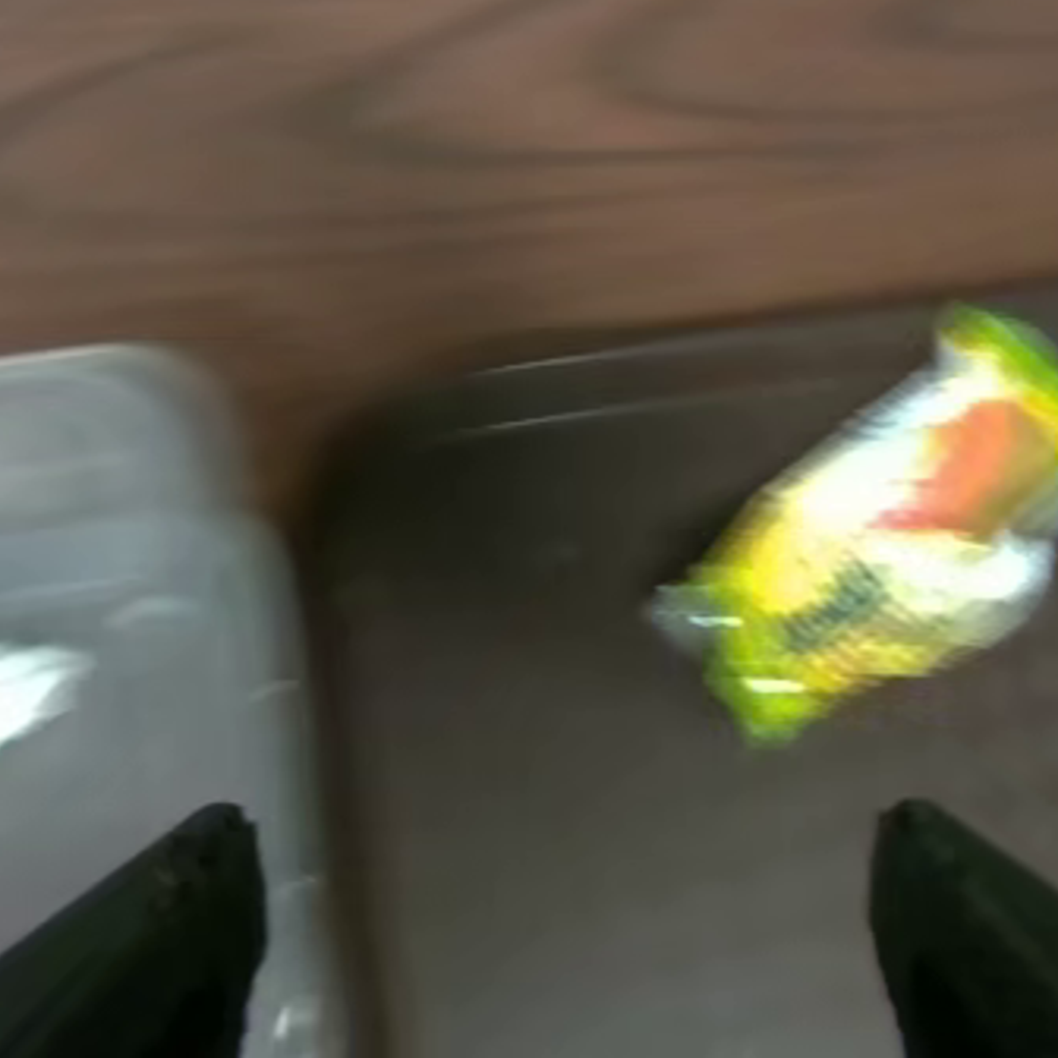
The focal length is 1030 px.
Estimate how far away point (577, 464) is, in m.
0.279
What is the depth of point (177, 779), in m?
0.240
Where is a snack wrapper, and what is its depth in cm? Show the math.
Position in the image: (876, 568)
Endpoints: (821, 447), (1001, 637)
Size in the image = sqrt((1001 - 821)^2 + (637 - 447)^2) = 262 px
Real size: about 7.2 cm
Depth = focal length * real size / size in the image = 1030 * 7.2 / 262 = 28.3 cm
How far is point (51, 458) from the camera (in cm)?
26.7
